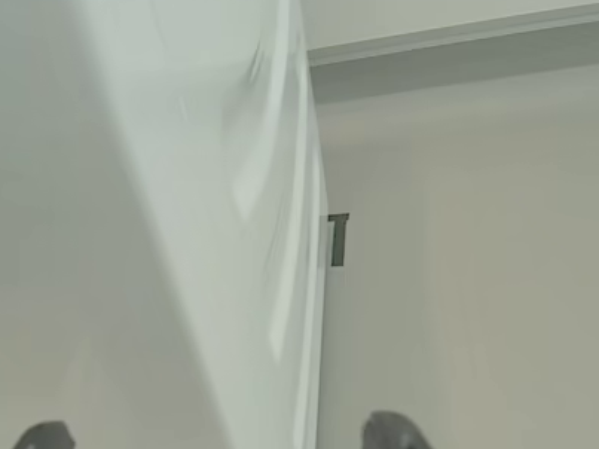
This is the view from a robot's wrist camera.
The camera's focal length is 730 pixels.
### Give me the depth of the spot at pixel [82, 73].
193 millimetres

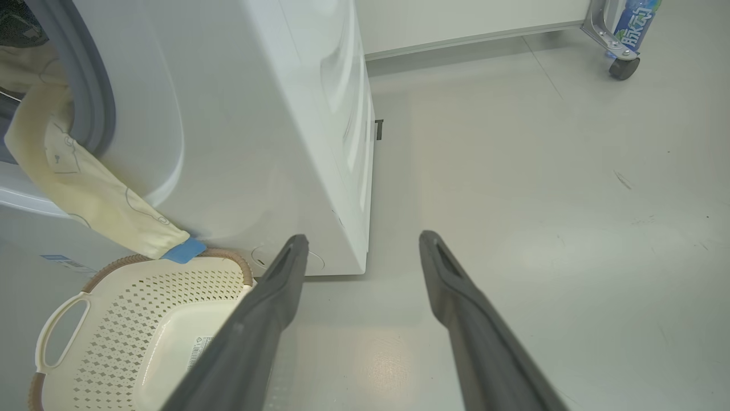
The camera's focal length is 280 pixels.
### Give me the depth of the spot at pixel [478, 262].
460 millimetres

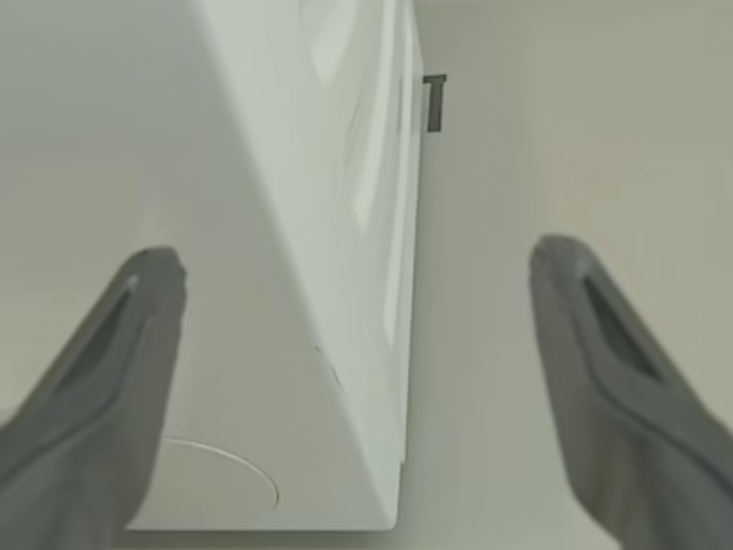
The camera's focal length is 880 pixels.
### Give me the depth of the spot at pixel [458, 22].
835 millimetres

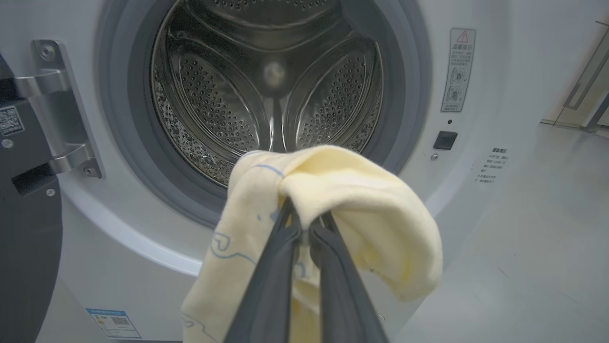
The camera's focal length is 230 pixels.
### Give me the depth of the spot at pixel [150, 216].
274 millimetres

